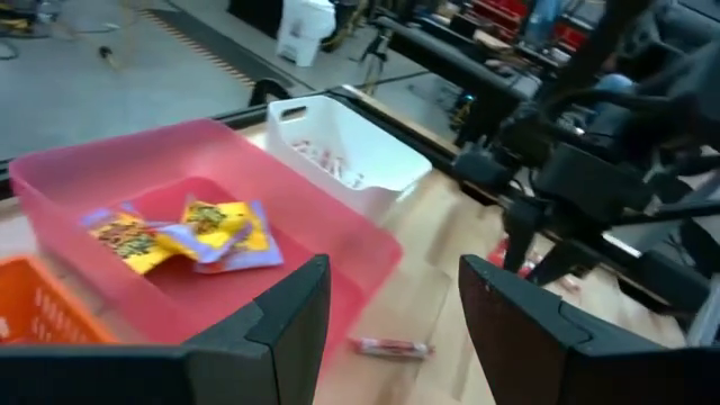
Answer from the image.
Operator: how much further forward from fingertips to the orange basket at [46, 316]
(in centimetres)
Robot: 7.8 centimetres.
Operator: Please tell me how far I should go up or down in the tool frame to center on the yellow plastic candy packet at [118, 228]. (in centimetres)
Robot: Down 6.4 centimetres.
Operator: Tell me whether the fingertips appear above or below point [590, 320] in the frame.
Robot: Above.
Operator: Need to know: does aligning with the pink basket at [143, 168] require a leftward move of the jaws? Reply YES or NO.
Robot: YES.
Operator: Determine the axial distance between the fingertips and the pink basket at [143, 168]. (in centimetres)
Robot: 24.1 centimetres.
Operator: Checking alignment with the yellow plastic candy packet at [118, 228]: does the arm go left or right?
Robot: Left.
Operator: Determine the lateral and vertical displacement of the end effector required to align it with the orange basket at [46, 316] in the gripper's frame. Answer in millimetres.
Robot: Left 194 millimetres and down 77 millimetres.
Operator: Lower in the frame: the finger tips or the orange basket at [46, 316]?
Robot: The orange basket at [46, 316].
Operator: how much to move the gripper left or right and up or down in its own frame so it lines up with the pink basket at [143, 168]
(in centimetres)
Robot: Left 22.2 centimetres and down 2.9 centimetres.
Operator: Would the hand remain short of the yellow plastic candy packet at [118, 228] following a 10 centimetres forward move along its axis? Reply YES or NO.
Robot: YES.
